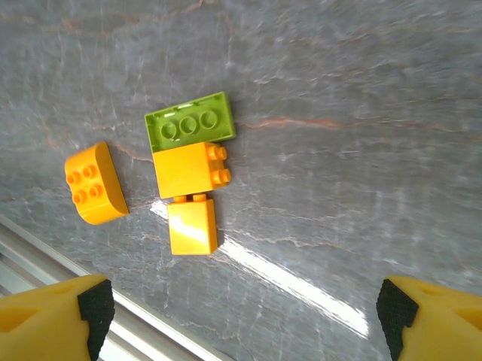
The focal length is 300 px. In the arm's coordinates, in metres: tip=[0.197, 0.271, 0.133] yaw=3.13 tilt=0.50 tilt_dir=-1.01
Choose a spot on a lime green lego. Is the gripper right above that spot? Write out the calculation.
Lime green lego: at (203, 119)
Spot straight below the gripper: (292, 221)
Gap right in the image ≈ -0.062 m
Gap up in the image ≈ 0.071 m
Image right, in the arm's axes = (cos(yaw), sin(yaw)) = (cos(3.13), sin(3.13)) = (-1.000, 0.012)
Image up, in the arm's axes = (-sin(yaw), cos(yaw)) = (-0.012, -1.000)
Move = gap right × image right + gap up × image up = -0.062 × (-1.000, 0.012) + 0.071 × (-0.012, -1.000) = (0.061, -0.072) m
Goal = tip + move = (0.197, 0.271) + (0.061, -0.072) = (0.258, 0.199) m
Length of the move = √(0.061² + (-0.072)²) = 0.094 m
Lined up (within 0.02 m)? 0.094 ≥ 0.02, so no
